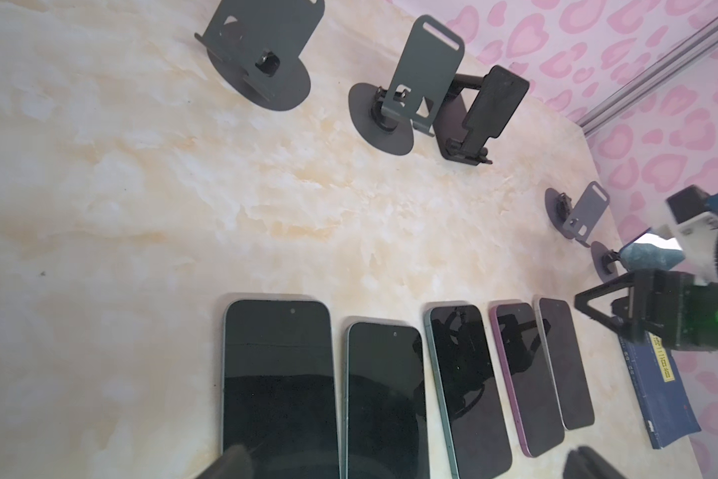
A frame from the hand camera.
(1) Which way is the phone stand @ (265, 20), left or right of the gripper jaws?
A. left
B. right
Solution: A
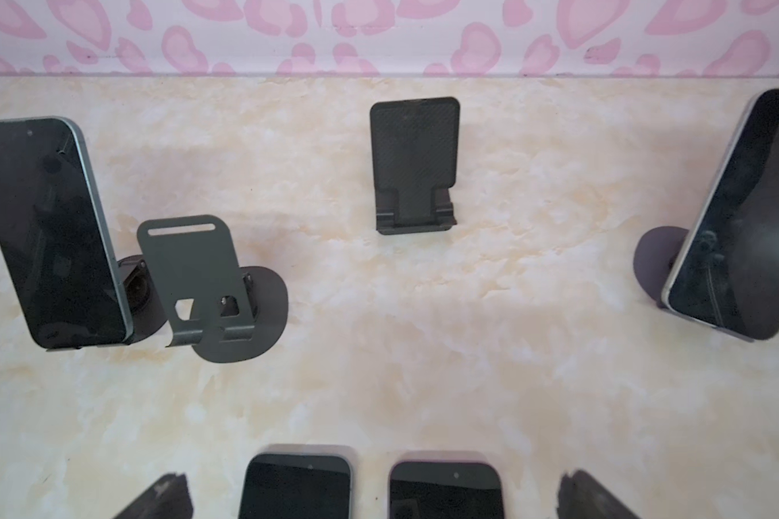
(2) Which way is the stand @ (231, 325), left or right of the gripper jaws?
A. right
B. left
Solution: B
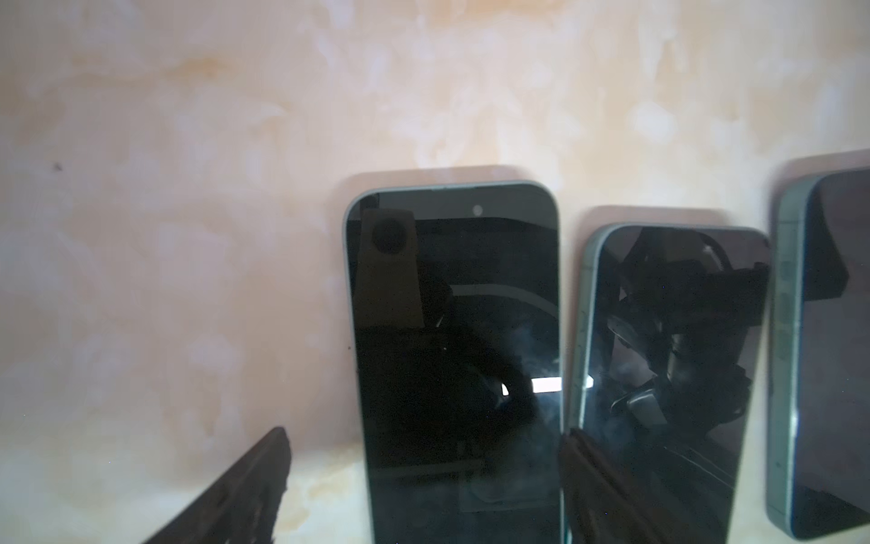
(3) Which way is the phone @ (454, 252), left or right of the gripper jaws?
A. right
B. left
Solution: A
